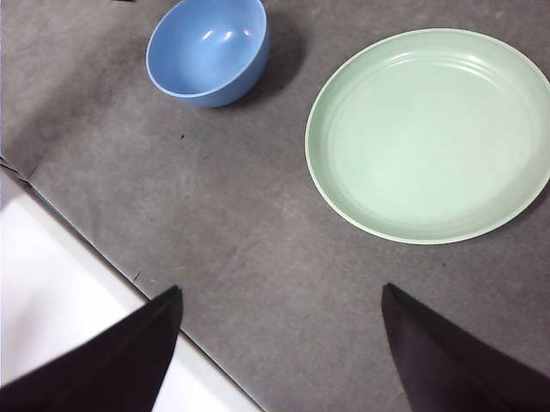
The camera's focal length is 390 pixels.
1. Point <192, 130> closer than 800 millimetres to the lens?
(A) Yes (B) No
A
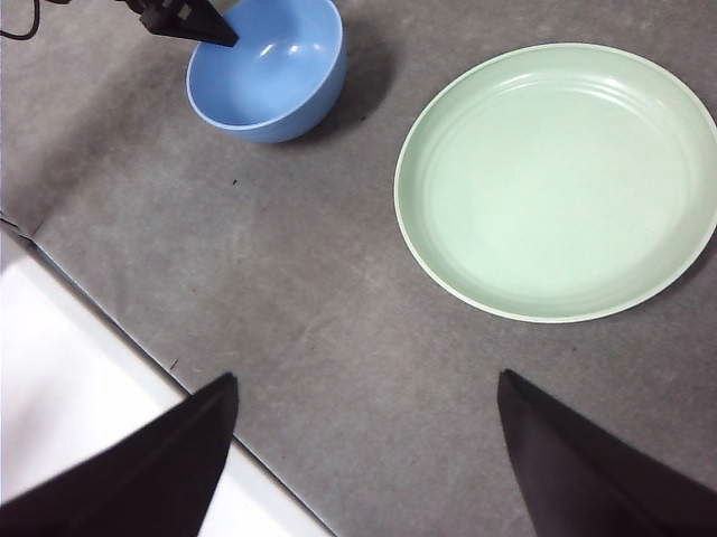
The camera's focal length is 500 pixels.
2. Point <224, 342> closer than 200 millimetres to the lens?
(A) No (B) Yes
A
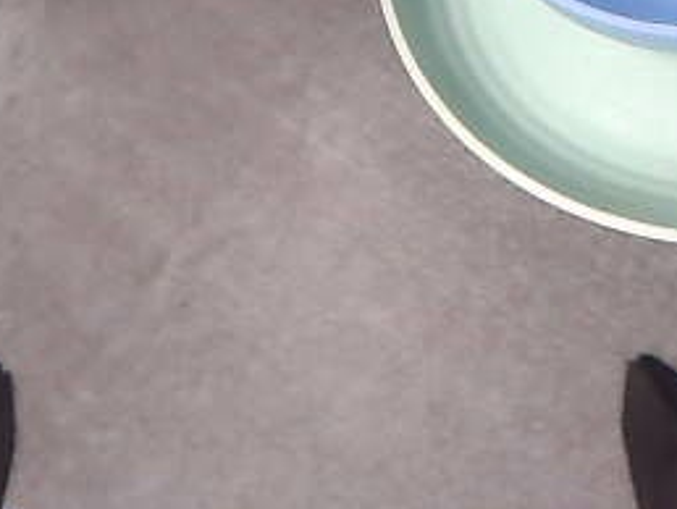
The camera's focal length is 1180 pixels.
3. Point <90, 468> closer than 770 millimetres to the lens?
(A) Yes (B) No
A
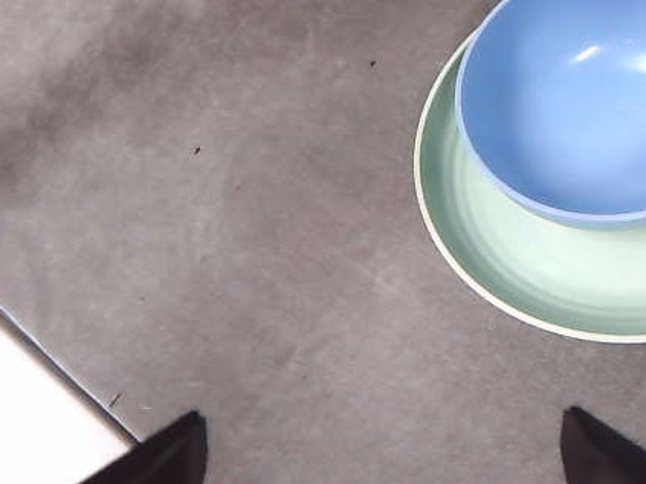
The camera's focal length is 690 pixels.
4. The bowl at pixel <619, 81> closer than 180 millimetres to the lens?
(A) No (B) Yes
A
